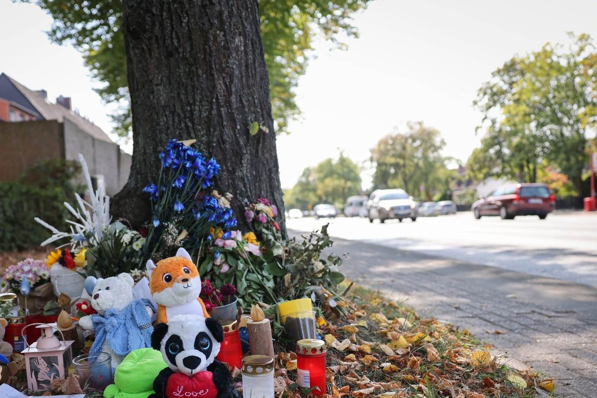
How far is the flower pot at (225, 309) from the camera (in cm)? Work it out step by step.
Endpoints: (210, 311), (237, 311)
Physical size ≈ 17.5 cm
Apparent size = 237 - 210 = 27 px
Focal length ≈ 450 px
Distance = focal length * physical size / apparent size = 450 * 17.5 / 27 = 291.7 cm
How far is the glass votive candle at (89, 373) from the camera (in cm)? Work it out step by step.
Endpoints: (74, 373), (112, 373)
Physical size ≈ 20.8 cm
Apparent size = 112 - 74 = 38 px
Distance = focal length * physical size / apparent size = 450 * 20.8 / 38 = 246.3 cm
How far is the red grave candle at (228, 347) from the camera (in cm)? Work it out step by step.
Endpoints: (235, 319), (228, 365)
Physical size ≈ 26.9 cm
Apparent size = sqrt((235 - 228)^2 + (365 - 319)^2) = 47 px
Distance = focal length * physical size / apparent size = 450 * 26.9 / 47 = 257.6 cm
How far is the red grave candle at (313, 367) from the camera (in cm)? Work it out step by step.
Endpoints: (314, 338), (314, 395)
Physical size ≈ 28.7 cm
Apparent size = 395 - 338 = 57 px
Distance = focal length * physical size / apparent size = 450 * 28.7 / 57 = 226.6 cm
